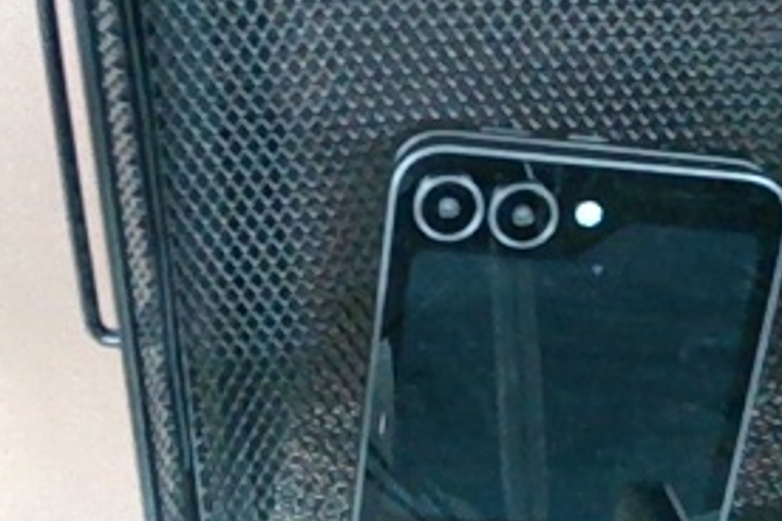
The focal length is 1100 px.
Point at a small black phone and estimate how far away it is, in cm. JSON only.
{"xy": [576, 290], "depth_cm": 20.7}
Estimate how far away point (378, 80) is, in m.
0.21
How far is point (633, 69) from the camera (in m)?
0.21
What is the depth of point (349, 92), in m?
0.21
